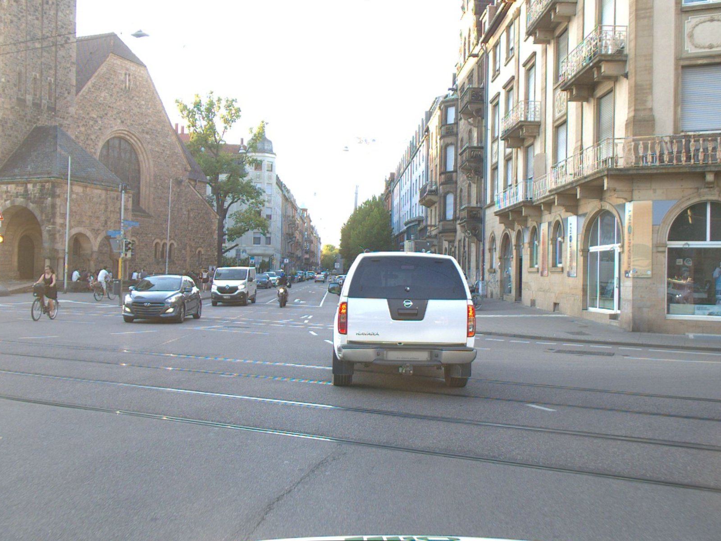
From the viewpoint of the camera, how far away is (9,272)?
48586 mm

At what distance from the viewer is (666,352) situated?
17940 mm

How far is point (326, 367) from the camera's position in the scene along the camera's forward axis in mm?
12137

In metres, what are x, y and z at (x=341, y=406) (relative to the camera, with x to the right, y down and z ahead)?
(-0.22, 1.53, 8.56)

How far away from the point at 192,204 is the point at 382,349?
65.5 m

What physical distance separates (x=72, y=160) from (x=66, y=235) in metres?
5.18

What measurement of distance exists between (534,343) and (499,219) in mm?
18460

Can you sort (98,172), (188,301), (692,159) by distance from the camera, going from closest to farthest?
(692,159) → (188,301) → (98,172)

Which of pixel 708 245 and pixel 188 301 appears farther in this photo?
pixel 188 301

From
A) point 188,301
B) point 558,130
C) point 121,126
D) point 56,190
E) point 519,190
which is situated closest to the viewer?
point 188,301

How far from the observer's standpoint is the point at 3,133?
47.9 m

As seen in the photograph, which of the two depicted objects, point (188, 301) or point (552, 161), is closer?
point (188, 301)

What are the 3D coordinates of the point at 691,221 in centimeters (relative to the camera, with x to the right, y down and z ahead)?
(989, -140, 2172)

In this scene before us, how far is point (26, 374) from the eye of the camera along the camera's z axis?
10845mm

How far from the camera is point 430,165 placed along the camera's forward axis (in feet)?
230

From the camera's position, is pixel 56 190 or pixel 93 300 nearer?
pixel 93 300

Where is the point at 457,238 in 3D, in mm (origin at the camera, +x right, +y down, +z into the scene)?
(7448, -2326, 55982)

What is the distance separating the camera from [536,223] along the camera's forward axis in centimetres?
3322

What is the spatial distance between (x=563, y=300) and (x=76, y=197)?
106 feet

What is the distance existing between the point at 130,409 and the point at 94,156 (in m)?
54.2

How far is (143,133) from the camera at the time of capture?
63239 millimetres

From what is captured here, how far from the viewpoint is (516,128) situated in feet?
110

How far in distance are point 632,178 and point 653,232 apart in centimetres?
168
